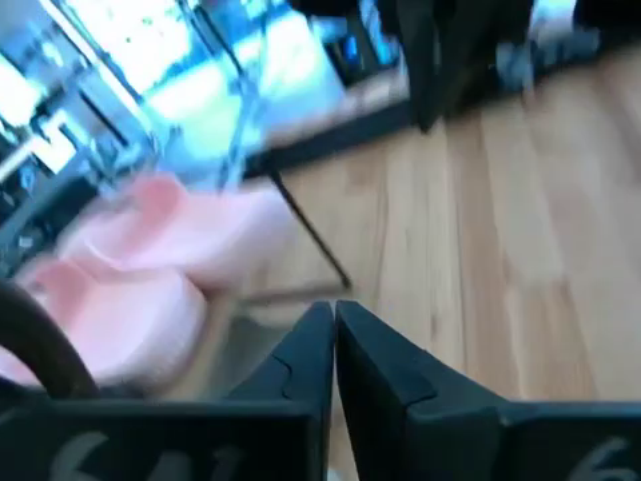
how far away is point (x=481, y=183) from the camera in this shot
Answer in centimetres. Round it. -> 46
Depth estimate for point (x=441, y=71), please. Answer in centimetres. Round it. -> 19
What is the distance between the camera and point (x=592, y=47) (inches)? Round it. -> 20
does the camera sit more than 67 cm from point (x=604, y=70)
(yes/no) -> No
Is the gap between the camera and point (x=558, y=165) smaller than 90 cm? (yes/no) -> Yes
